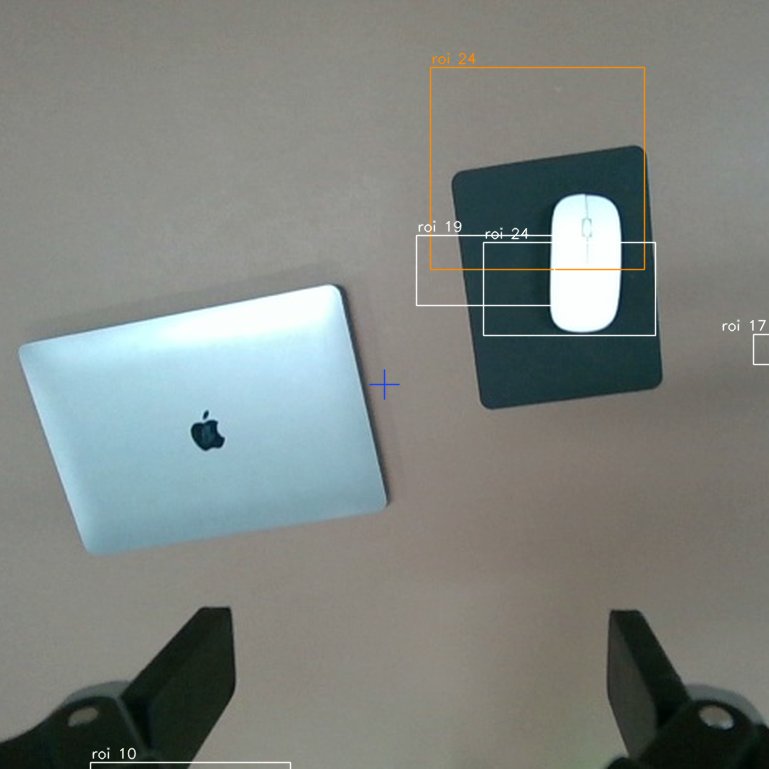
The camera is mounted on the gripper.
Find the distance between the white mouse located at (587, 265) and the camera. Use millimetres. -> 524 mm
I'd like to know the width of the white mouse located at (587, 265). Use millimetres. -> 57 mm
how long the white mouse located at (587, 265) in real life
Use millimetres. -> 113 mm
